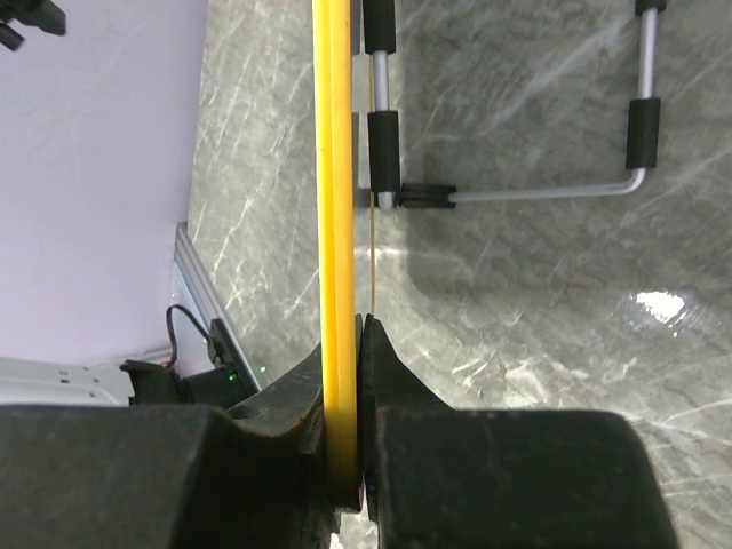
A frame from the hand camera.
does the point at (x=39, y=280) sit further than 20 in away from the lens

Yes

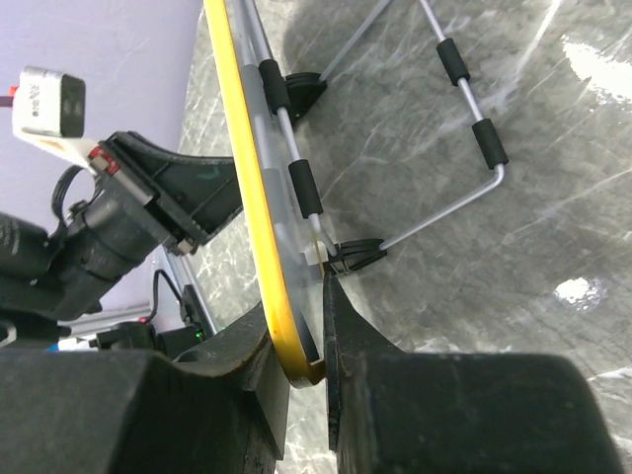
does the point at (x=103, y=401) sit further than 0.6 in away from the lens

Yes

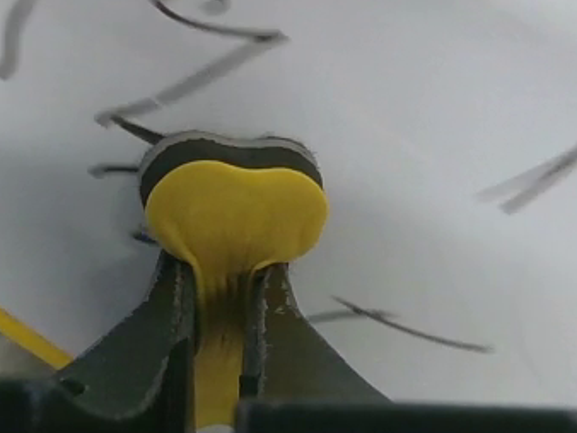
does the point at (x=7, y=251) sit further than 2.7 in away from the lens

Yes

